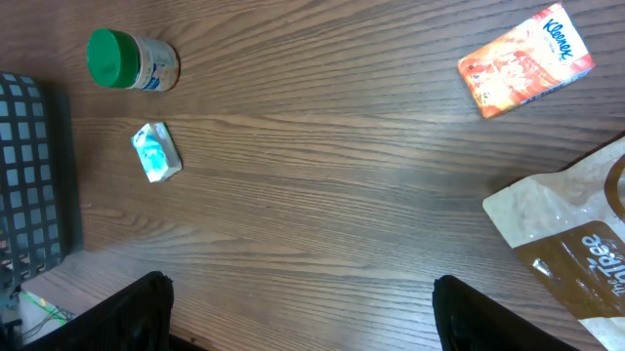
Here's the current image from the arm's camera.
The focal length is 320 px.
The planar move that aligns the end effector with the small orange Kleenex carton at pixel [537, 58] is 16.5 centimeters to the right and 5.3 centimeters up.
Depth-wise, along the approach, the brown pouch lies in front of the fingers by 12.3 centimeters.
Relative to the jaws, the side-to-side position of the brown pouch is 17.7 centimeters to the right.
